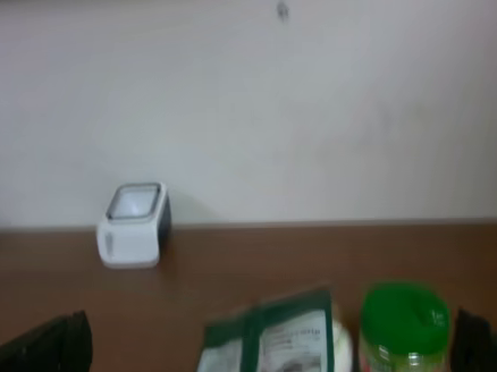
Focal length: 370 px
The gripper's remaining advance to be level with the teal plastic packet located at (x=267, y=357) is 5.9 in.
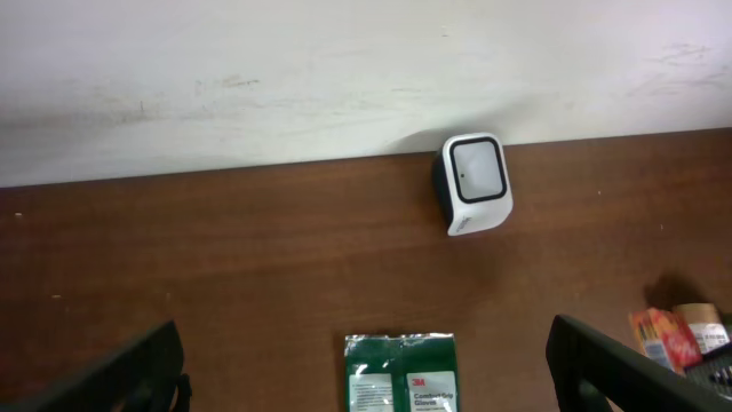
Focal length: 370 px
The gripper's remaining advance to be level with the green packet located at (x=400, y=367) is 9.9 in.
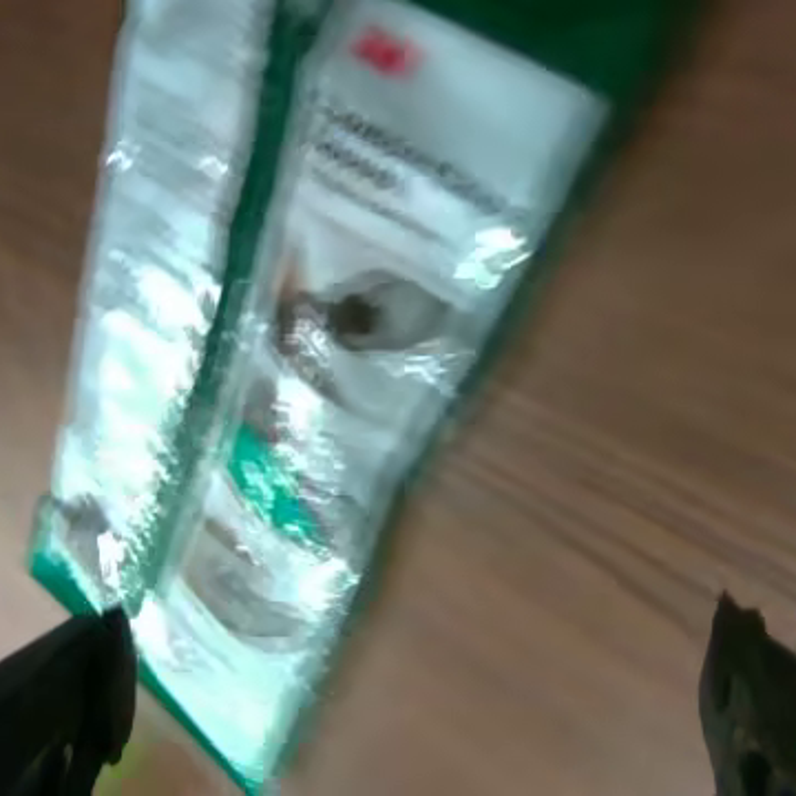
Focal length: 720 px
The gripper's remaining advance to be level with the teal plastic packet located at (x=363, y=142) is 4.5 in.
